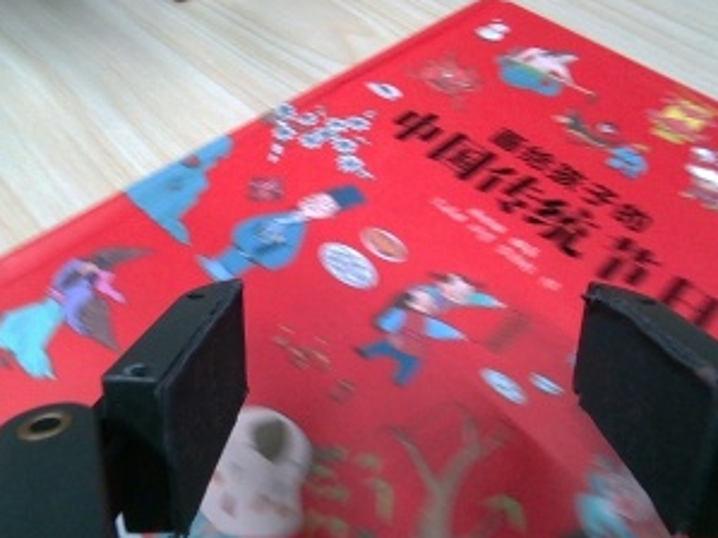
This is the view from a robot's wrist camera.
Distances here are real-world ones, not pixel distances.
spatial distance the point at [678, 166] to the point at [582, 205] = 1.5 in
depth difference (the point at [296, 46] farther than the point at [678, 166]) = 2.1 in
depth difference (the point at [443, 452] farther than the point at [210, 313]) = 1.3 in
the point at [632, 272] to the point at [296, 46] straight line = 6.2 in
real distance the point at [443, 452] to the point at [210, 313] = 2.4 in
nearer the camera, the point at [397, 447] or the point at [582, 205] = the point at [397, 447]
the point at [632, 272] z distance from camera = 5.5 in
